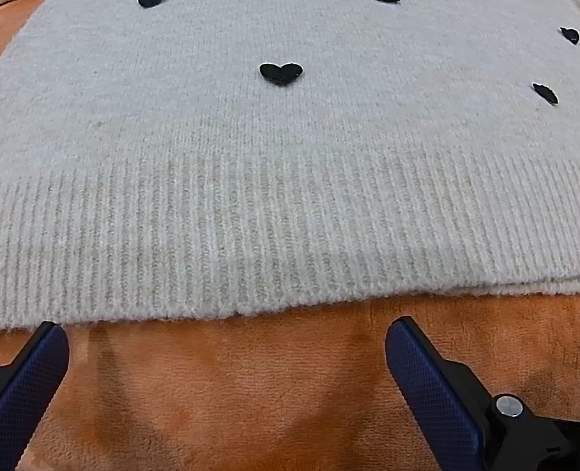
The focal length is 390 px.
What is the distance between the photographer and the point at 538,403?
0.11 metres

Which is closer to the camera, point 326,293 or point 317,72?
point 326,293

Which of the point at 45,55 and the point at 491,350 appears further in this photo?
the point at 45,55

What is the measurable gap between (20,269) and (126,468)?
78 mm

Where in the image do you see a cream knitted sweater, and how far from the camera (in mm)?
(290, 143), 150 mm

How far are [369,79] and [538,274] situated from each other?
0.12m

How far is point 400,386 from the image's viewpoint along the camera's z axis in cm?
10.2

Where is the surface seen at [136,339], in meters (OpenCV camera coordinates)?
(-0.048, 0.034, 0.116)

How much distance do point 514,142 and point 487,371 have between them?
4.20 inches

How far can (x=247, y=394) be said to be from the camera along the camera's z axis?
4.36 inches

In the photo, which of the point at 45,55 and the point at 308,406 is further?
the point at 45,55

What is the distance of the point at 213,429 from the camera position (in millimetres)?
105

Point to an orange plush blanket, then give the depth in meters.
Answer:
(200, 399), 0.109 meters

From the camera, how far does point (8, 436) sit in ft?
0.20

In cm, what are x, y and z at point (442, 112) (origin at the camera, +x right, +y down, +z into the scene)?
(7.2, -5.5, 16.8)

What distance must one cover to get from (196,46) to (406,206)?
0.14 m

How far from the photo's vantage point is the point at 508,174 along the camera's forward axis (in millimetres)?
150

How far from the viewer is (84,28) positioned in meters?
0.20

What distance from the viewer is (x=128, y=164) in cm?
14.1
